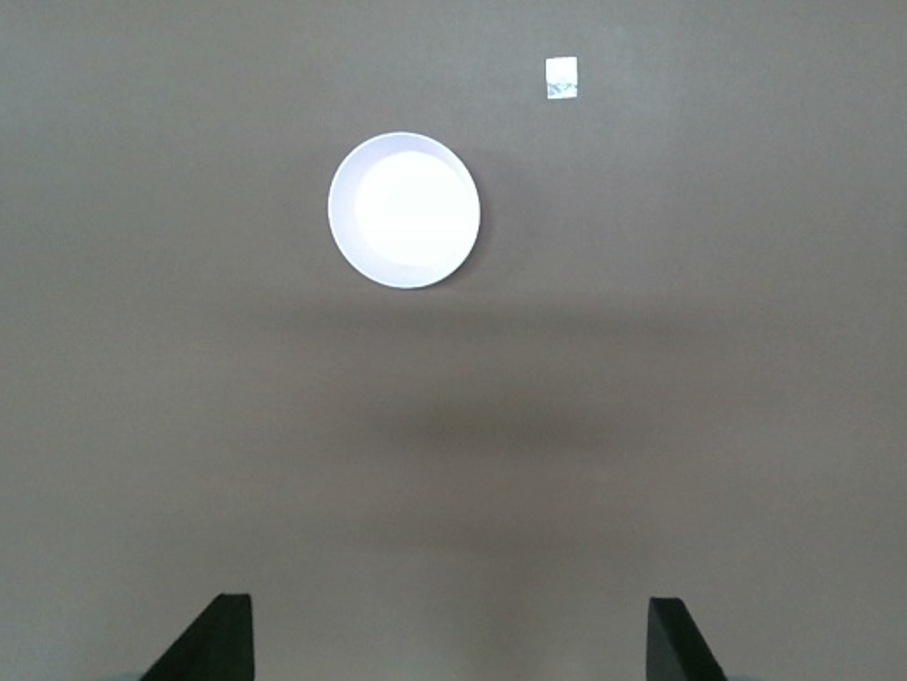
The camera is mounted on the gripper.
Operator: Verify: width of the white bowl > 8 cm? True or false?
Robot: true
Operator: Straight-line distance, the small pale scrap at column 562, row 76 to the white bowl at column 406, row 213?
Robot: 16.8 cm
